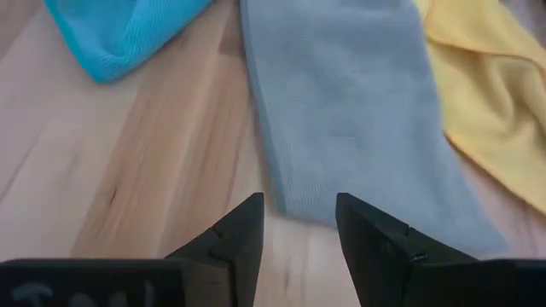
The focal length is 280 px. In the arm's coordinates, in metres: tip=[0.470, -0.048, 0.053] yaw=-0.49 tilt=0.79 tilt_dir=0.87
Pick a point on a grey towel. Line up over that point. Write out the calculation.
Grey towel: pixel (344, 85)
Spot straight below the gripper: (267, 229)
Error right in the picture ≈ 0.049 m
Error up in the picture ≈ 0.099 m
Picture right, in the arm's axes = (cos(yaw), sin(yaw)) = (cos(-0.49), sin(-0.49)) = (0.882, -0.471)
Picture up, in the arm's axes = (-sin(yaw), cos(yaw)) = (0.471, 0.882)
Move = error right × picture right + error up × picture up = 0.049 × (0.882, -0.471) + 0.099 × (0.471, 0.882) = (0.090, 0.064) m
New position = tip + move = (0.470, -0.048) + (0.090, 0.064) = (0.560, 0.016) m
Length of the move = √(0.090² + 0.064²) = 0.110 m
Lined up already (within 0.02 m)? 0.110 ≥ 0.02, so no
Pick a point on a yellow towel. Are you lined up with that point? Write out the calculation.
Yellow towel: pixel (488, 55)
Spot straight below the gripper: (267, 229)
Error right in the picture ≈ 0.188 m
Error up in the picture ≈ 0.151 m
Picture right, in the arm's axes = (cos(yaw), sin(yaw)) = (cos(-0.49), sin(-0.49)) = (0.882, -0.471)
Picture up, in the arm's axes = (-sin(yaw), cos(yaw)) = (0.471, 0.882)
Move = error right × picture right + error up × picture up = 0.188 × (0.882, -0.471) + 0.151 × (0.471, 0.882) = (0.237, 0.045) m
New position = tip + move = (0.470, -0.048) + (0.237, 0.045) = (0.707, -0.003) m
Length of the move = √(0.237² + 0.045²) = 0.241 m
Lined up (within 0.02 m)? 0.241 ≥ 0.02, so no
